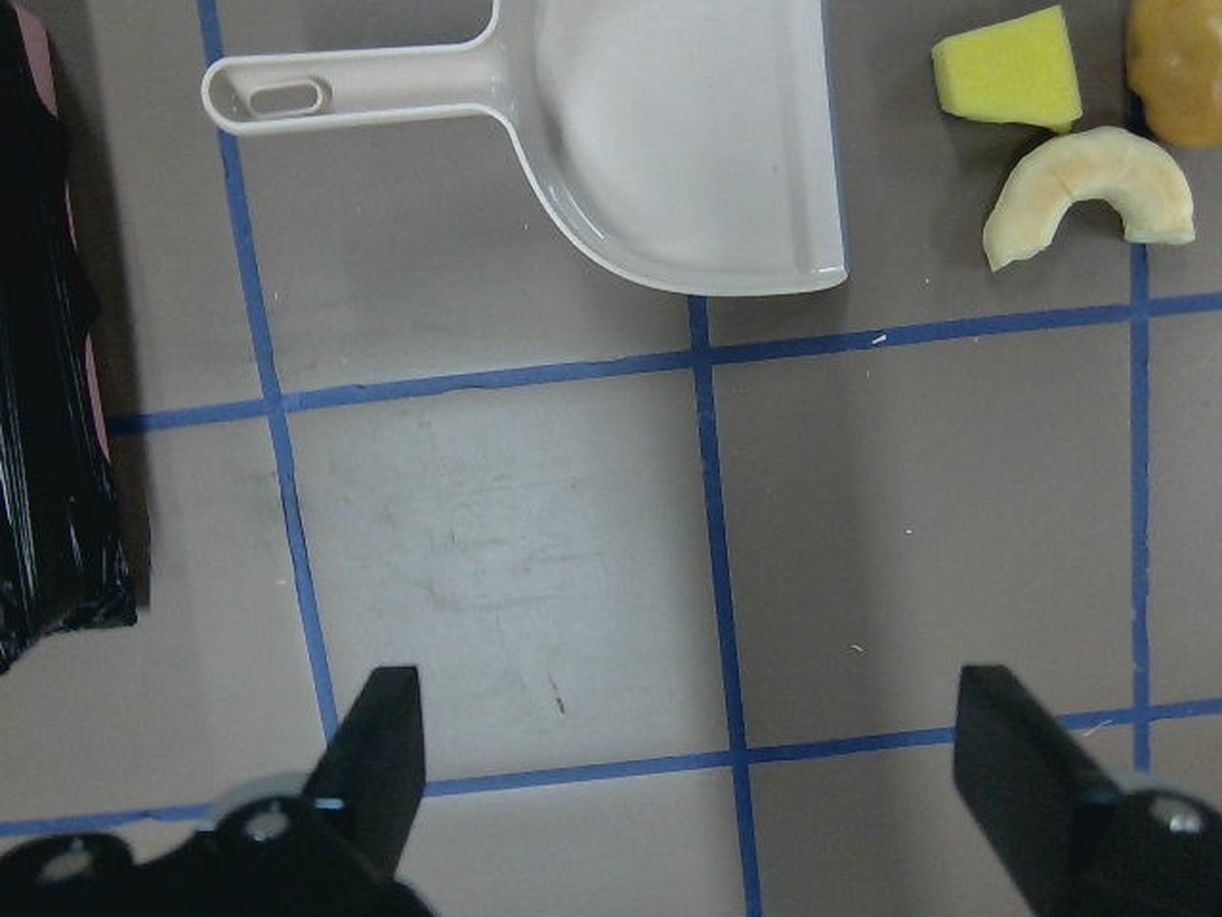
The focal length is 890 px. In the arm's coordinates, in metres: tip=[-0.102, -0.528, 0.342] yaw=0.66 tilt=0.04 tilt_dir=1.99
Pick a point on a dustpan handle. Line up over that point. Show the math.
Dustpan handle: at (270, 94)
Spot straight below the gripper: (655, 426)
Offset right in the image ≈ -0.166 m
Offset up in the image ≈ 0.158 m
Image right, in the arm's axes = (cos(yaw), sin(yaw)) = (cos(0.66), sin(0.66)) = (0.790, 0.613)
Image up, in the arm's axes = (-sin(yaw), cos(yaw)) = (-0.613, 0.790)
Move = offset right × image right + offset up × image up = -0.166 × (0.790, 0.613) + 0.158 × (-0.613, 0.790) = (-0.228, 0.023) m
Target = tip + move = (-0.102, -0.528) + (-0.228, 0.023) = (-0.330, -0.505) m
Distance to move = √((-0.228)² + 0.023²) = 0.229 m
Lined up already (within 0.02 m)? 0.229 ≥ 0.02, so no
